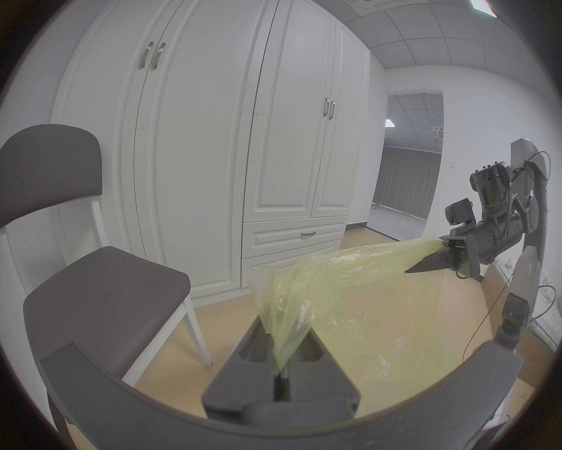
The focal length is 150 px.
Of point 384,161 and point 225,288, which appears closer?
point 225,288

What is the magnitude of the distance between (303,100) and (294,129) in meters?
0.15

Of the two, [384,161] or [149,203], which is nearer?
[149,203]

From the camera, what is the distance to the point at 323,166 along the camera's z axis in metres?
0.77

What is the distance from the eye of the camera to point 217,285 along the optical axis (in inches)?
26.43

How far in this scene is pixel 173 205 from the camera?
1.502 feet

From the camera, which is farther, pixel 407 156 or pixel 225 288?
pixel 407 156

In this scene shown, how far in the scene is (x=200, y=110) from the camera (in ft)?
1.28

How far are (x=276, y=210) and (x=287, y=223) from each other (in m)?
0.10

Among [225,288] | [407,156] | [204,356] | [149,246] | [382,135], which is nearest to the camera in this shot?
[204,356]

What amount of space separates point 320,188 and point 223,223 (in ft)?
1.78

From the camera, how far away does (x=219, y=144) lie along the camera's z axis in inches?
18.57

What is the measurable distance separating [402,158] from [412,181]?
1005 millimetres

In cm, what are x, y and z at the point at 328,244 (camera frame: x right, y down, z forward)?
(33.9, 13.4, 105.0)

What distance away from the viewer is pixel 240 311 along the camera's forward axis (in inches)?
27.43

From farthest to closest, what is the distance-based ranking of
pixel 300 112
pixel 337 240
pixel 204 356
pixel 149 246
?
1. pixel 337 240
2. pixel 300 112
3. pixel 149 246
4. pixel 204 356

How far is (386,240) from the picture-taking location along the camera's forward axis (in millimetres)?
2010

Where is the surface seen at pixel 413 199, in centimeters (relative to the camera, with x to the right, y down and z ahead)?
(467.5, -91.4, 424.8)

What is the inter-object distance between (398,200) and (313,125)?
573.1 centimetres

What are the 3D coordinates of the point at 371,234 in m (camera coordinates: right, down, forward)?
(1.406, 0.143, 2.155)

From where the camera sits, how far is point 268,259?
2.585 ft

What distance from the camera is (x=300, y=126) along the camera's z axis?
61.1 cm

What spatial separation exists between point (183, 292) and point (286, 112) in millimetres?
714
